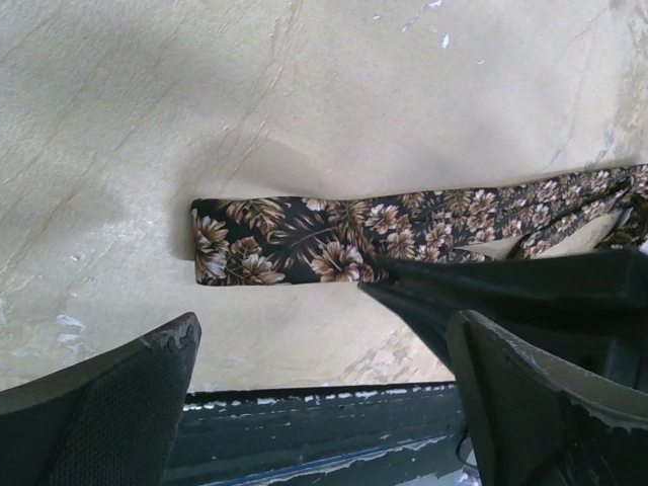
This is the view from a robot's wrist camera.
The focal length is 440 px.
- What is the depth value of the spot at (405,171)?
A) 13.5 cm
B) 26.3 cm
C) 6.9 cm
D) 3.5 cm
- B
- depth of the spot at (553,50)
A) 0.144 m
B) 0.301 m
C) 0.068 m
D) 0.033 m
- B
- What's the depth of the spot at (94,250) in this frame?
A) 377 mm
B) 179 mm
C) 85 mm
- B
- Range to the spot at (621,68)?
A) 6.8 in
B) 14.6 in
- B
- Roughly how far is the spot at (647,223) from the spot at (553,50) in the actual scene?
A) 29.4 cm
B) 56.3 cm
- A
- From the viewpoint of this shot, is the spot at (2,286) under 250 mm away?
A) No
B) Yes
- B
